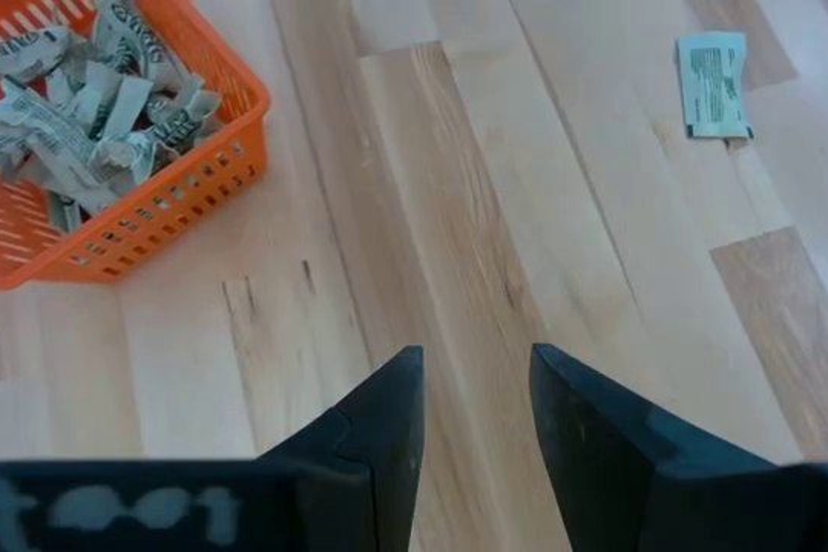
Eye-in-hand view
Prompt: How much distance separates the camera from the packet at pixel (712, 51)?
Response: Somewhere near 26.0 cm.

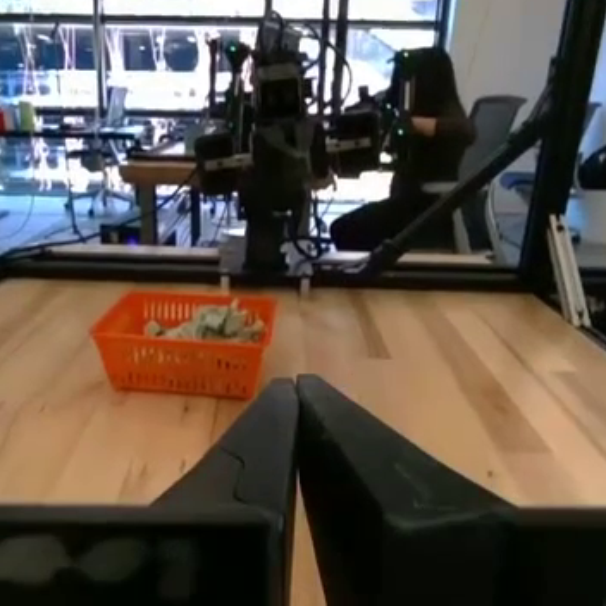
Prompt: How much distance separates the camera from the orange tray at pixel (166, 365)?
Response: Somewhere near 46.6 cm.

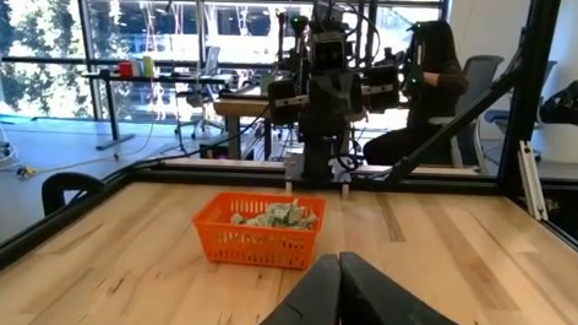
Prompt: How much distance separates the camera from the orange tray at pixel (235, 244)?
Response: Somewhere near 46.8 cm.

